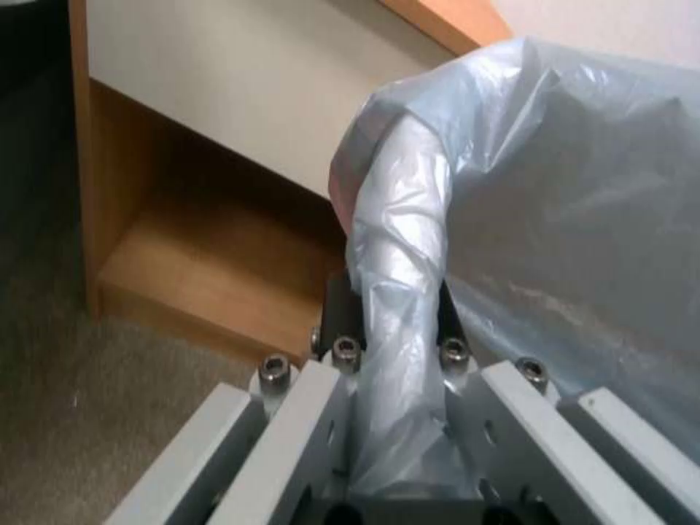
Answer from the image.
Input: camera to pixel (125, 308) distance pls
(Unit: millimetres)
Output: 483
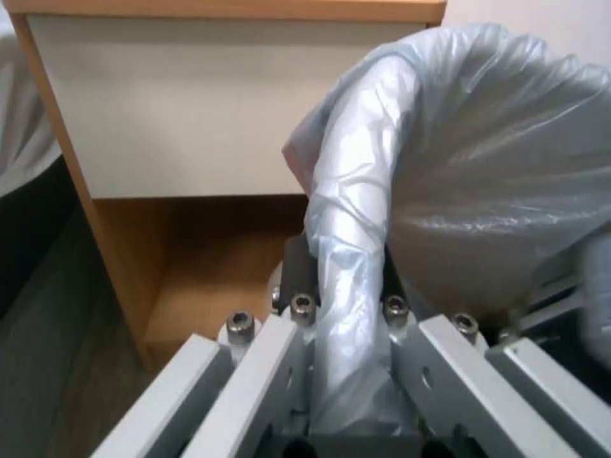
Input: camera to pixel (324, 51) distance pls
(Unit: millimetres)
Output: 278
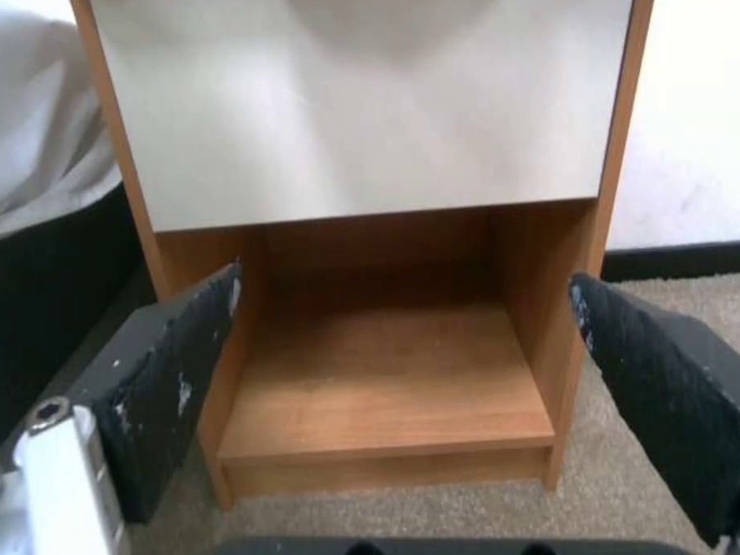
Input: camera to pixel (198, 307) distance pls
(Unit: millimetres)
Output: 101
